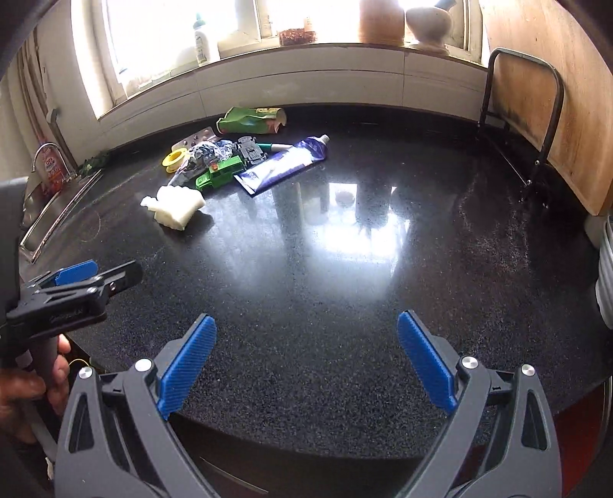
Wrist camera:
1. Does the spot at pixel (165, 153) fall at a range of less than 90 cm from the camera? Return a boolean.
True
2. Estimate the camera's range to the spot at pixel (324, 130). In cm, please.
40.6
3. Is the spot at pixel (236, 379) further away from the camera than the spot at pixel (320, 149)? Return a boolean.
False
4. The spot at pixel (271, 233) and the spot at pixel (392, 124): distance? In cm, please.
35.8
